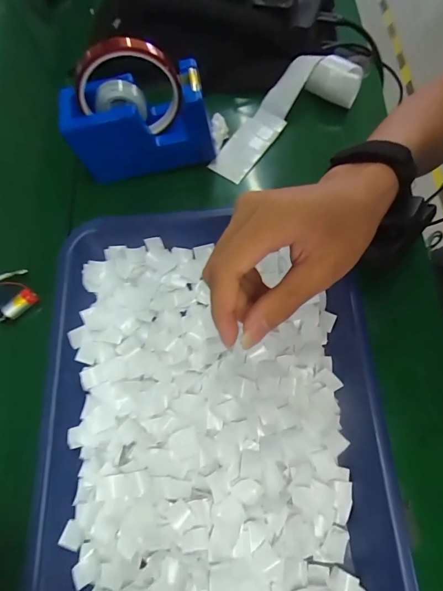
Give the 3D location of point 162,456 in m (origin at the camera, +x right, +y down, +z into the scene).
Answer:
(-0.044, 0.121, 0.256)

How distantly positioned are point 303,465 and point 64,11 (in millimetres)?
624

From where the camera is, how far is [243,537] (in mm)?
237

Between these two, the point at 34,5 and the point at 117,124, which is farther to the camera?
the point at 34,5

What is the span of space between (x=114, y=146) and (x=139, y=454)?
26.8 centimetres

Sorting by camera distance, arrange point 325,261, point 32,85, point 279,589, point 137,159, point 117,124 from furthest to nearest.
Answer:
point 32,85 → point 137,159 → point 117,124 → point 279,589 → point 325,261

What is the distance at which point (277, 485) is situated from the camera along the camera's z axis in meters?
0.246

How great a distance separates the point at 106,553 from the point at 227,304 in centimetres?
21.2

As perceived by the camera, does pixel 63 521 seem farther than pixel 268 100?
No

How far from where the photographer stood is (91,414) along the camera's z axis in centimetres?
27.2

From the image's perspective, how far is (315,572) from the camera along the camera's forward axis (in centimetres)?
24.2

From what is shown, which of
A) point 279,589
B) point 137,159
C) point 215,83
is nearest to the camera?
point 279,589

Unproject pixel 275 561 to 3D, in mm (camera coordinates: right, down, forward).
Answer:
(37, 183, 235)

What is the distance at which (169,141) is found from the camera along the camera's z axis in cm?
32.8

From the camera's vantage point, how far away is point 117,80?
0.294 metres

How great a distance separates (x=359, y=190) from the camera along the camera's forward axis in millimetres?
215

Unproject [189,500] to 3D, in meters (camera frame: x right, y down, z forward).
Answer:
(-0.023, 0.149, 0.249)

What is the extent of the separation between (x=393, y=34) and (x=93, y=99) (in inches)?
68.17

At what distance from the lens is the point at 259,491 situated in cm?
24.3

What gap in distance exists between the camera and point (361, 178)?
223mm

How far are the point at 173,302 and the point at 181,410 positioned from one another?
0.094 meters

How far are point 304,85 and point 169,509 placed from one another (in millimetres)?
412

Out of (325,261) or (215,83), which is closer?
(325,261)
